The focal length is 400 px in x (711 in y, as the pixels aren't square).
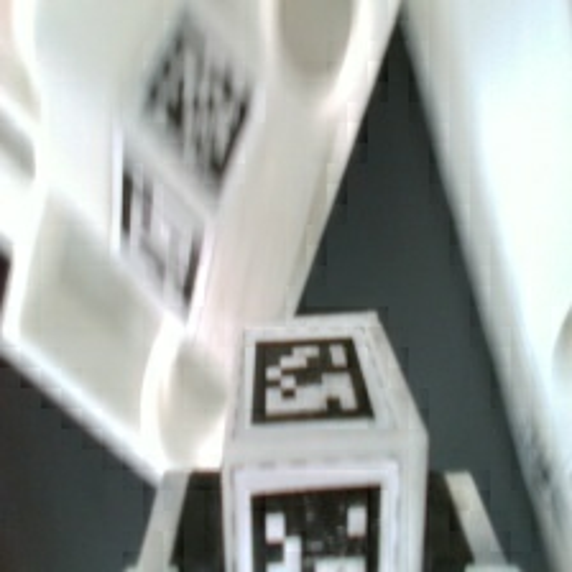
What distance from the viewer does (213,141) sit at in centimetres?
14.1

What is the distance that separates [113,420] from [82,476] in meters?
0.019

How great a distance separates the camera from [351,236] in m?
0.150

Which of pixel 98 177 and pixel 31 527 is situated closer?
pixel 98 177

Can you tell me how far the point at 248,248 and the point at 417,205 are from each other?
63mm

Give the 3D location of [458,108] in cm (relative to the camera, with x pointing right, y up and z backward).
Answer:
(6.0, 3.5, -14.4)

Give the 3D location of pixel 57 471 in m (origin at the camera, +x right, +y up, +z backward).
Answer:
(-0.091, -0.042, -0.158)

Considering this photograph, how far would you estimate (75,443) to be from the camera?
0.157m

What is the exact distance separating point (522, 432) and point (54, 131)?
0.624 ft

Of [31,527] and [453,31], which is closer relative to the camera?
[453,31]

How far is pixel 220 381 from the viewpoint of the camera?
0.157 metres

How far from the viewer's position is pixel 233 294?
0.496 ft

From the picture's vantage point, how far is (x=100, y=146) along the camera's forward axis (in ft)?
0.455

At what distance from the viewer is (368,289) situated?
0.504ft

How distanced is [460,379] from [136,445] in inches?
5.11

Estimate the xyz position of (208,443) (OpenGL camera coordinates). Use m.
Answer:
(-0.033, -0.036, -0.160)

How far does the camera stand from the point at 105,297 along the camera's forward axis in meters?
0.148

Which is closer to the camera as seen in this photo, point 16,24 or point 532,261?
point 16,24

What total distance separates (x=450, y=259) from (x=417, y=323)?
18 mm

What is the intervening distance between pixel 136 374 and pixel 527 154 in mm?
153

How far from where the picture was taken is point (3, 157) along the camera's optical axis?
13.7cm
